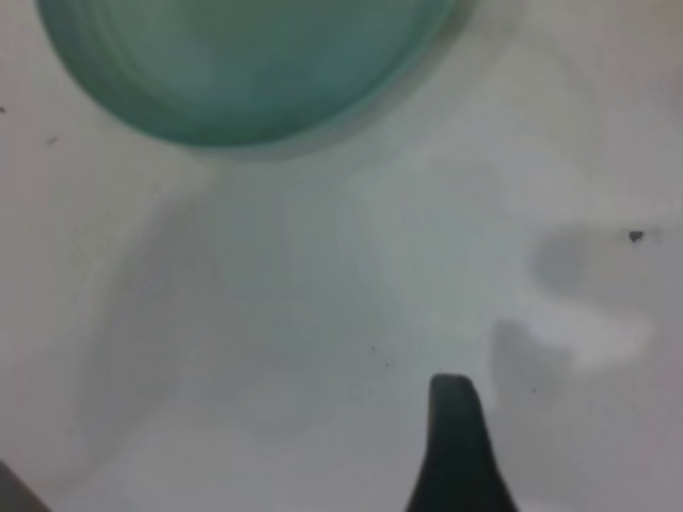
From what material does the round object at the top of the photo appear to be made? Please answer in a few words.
Possibly plastic or glazed ceramic.

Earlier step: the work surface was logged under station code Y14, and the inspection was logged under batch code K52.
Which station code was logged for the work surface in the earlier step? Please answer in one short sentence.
The station code logged for the work surface was Y14.

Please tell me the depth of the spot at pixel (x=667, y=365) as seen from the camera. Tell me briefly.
21.9cm, roughly.

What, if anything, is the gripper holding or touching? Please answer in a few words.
Nothing that is visible.

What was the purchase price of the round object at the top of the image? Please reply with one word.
Unknown.

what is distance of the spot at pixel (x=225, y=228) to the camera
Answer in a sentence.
The spot at pixel (x=225, y=228) sits about 27.0cm away.

